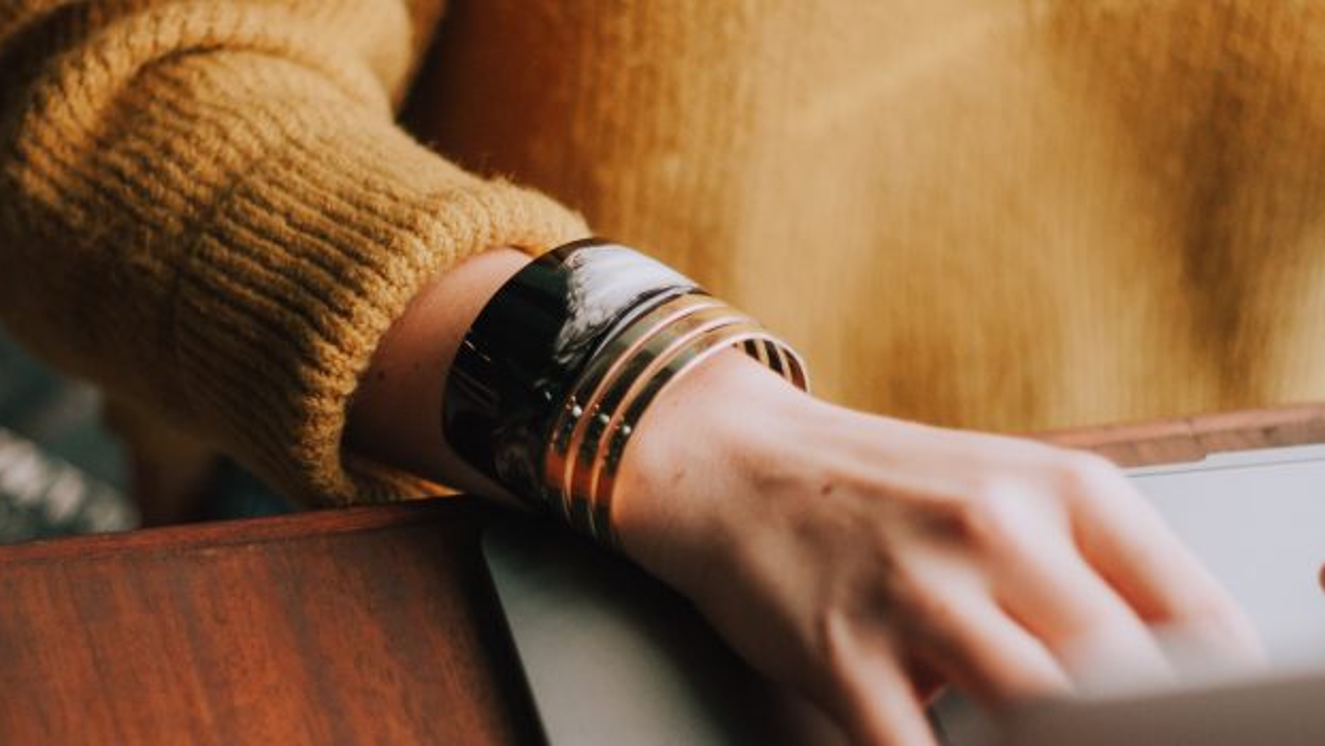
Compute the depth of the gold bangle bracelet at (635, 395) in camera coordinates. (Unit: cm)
51.8 centimeters.
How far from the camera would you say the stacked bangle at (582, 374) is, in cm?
51.7 centimeters.
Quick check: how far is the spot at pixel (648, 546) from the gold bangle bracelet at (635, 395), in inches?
1.4 inches.
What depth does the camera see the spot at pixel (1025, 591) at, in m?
0.477 meters.
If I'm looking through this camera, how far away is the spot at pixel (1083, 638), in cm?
47.5 centimeters.
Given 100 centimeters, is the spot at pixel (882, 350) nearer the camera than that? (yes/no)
Yes.
